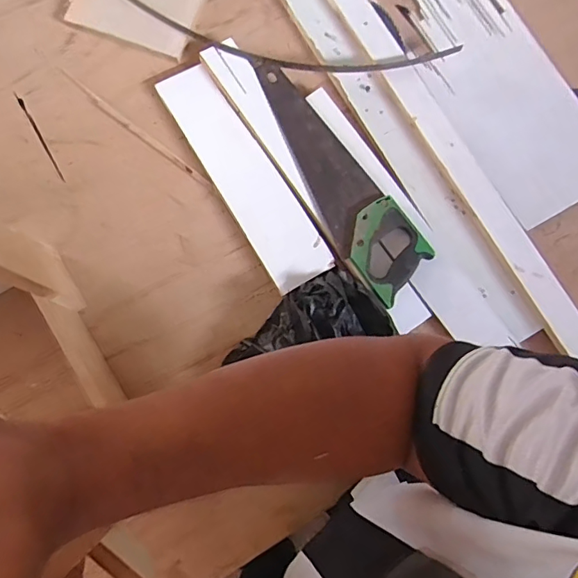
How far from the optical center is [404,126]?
80.1 cm

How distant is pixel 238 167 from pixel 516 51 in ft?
1.676

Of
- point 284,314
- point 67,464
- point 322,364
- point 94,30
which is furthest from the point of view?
point 94,30

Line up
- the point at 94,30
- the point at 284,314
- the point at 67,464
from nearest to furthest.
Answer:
1. the point at 67,464
2. the point at 284,314
3. the point at 94,30

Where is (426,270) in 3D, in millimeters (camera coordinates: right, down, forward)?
(215, -29, 769)

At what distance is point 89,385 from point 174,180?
0.350 m

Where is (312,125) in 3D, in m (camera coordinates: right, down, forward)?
(0.038, -0.266, 0.801)

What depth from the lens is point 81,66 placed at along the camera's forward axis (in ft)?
2.730

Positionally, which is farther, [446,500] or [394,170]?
[394,170]

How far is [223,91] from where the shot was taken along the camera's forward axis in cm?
81.6

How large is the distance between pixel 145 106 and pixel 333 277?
432 millimetres

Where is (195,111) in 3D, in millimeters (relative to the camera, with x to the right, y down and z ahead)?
(-154, -290, 804)

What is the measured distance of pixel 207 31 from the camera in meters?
0.869

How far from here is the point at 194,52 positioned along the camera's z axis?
83.1cm

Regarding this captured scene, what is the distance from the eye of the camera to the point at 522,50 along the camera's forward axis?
82.9cm

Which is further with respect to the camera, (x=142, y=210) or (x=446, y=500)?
(x=142, y=210)

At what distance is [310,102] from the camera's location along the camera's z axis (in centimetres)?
81.5

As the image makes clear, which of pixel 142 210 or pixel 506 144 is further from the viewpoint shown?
pixel 506 144

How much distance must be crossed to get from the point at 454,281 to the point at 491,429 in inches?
20.79

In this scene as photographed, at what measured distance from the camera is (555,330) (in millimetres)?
756

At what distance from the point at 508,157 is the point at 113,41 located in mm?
717

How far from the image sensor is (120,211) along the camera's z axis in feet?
2.574

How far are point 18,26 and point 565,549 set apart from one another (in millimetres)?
1035
